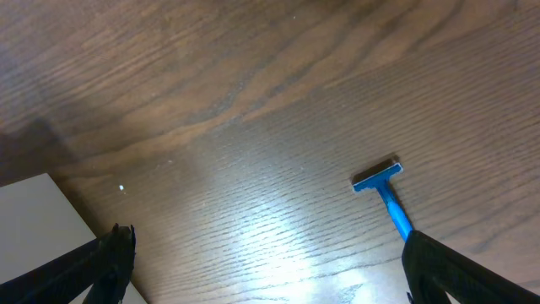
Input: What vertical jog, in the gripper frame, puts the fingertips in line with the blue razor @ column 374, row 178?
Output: 44 millimeters down.
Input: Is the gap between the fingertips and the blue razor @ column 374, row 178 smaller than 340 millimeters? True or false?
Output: True.
